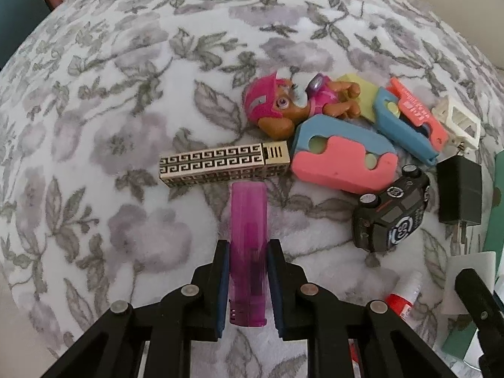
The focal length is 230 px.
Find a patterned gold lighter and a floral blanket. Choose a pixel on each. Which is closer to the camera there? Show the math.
Patterned gold lighter: at (224, 165), depth ≈ 13.5 cm
Floral blanket: at (127, 87), depth ≈ 17.7 cm
Compare the depths: 13.5 < 17.7
Closer to the camera: patterned gold lighter
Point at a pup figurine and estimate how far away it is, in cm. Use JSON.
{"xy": [284, 106], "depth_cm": 13.4}
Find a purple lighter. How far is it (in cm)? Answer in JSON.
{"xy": [248, 242], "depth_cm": 11.7}
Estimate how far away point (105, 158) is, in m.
0.160
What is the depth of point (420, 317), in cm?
11.9
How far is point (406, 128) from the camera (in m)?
0.139
